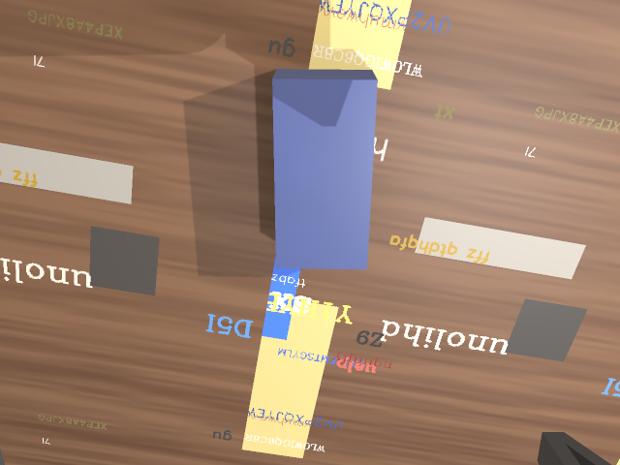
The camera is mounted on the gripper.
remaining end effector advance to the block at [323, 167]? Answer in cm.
about 11.6 centimetres
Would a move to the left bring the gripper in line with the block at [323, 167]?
nope
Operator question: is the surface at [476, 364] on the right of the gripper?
yep
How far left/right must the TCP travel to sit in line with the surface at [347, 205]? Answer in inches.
right 0.8 inches
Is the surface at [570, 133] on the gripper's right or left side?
right
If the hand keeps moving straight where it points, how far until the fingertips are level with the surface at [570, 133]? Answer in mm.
about 138 millimetres
